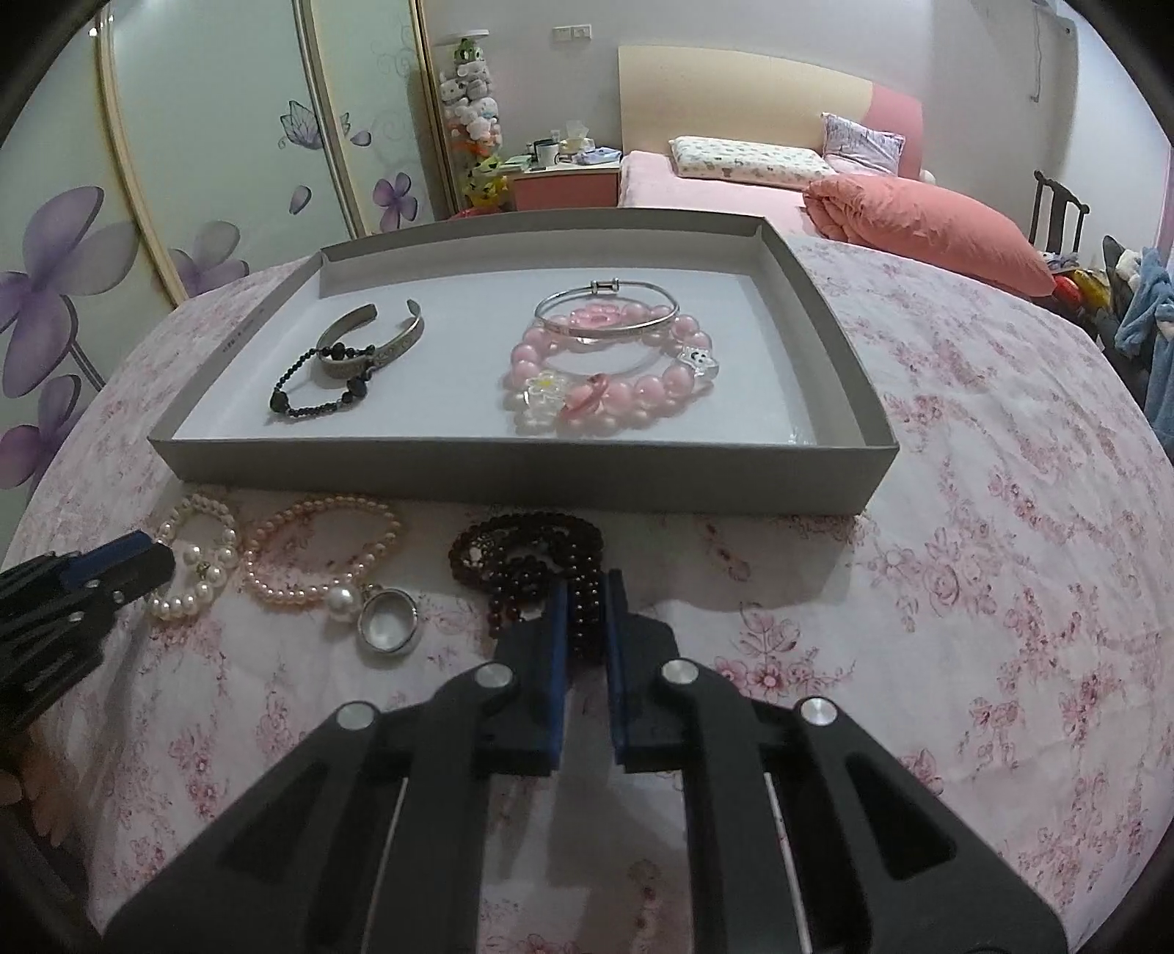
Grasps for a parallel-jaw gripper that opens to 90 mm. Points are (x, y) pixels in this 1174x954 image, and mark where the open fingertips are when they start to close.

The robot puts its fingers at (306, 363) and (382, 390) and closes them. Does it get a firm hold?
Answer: Yes

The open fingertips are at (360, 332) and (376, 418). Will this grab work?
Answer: Yes

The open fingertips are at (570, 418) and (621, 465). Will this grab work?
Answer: No

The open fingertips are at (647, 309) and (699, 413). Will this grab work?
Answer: Yes

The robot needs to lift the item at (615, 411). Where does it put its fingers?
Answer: [[531, 324], [640, 429]]

